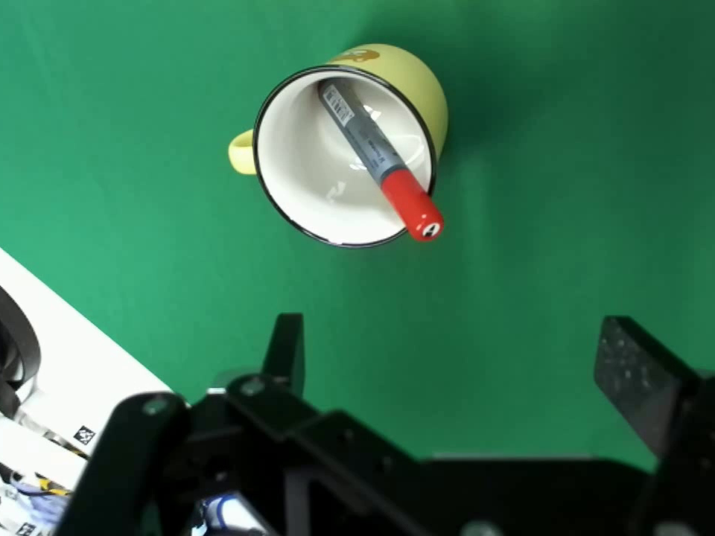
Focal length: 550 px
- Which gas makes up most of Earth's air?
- Nitrogen
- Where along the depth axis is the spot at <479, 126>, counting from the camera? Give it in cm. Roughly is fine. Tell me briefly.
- It's roughly 34 cm from the lens.
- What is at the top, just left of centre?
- A yellow mug holding a marker
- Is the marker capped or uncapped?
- Capped
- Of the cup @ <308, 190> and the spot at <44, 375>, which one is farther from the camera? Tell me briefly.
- The spot at <44, 375>, I'd say.
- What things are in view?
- Mug, marker, black gripper, green surface, some cables
